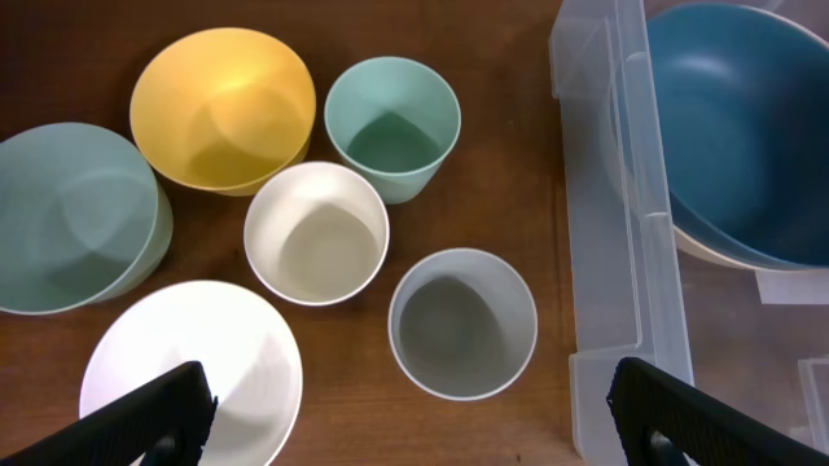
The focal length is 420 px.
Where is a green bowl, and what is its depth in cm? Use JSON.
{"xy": [71, 212], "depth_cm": 29.4}
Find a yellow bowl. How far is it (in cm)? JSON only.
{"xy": [223, 106], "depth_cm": 32.3}
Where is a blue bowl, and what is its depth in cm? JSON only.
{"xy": [744, 130], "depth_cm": 34.2}
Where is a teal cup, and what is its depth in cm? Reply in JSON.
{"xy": [393, 127], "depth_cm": 31.1}
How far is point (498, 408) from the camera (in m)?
0.284
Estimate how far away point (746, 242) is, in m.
0.313
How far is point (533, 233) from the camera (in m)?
0.317
